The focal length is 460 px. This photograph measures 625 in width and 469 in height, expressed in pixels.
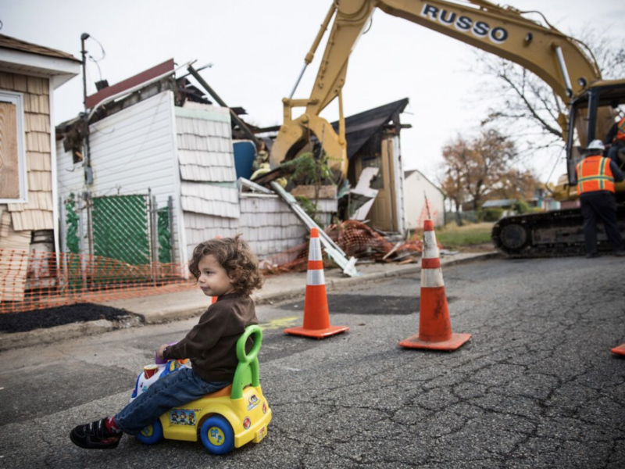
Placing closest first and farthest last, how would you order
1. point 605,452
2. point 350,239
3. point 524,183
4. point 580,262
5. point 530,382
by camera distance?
point 605,452, point 530,382, point 580,262, point 350,239, point 524,183

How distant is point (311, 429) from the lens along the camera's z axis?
2451 millimetres

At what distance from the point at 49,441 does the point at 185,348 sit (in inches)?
37.8

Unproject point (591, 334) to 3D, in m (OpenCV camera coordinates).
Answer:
(2.41, 0.86, 3.98)

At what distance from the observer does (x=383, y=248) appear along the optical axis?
11.5m

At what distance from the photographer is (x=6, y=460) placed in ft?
7.37

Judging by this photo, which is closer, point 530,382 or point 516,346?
point 530,382

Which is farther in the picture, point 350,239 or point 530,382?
point 350,239

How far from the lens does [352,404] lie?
9.01 feet

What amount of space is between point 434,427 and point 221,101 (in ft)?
37.7

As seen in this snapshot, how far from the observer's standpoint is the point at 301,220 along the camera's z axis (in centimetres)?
1059

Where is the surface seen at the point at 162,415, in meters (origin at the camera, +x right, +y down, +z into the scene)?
(-0.78, 0.94, 2.38)

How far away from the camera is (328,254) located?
9547mm

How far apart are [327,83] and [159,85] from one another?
4.43 meters

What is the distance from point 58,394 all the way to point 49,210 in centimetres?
490

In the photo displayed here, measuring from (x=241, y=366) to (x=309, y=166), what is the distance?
9013 millimetres

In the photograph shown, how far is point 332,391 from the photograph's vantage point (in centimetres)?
300

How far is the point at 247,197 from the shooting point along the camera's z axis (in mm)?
10039

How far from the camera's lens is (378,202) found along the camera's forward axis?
14742 mm

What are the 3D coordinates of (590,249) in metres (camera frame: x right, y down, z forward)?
(5.68, 0.31, 9.41)

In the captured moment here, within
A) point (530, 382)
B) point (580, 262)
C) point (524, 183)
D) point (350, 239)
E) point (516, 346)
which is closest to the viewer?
point (530, 382)

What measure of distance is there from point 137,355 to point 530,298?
15.1ft
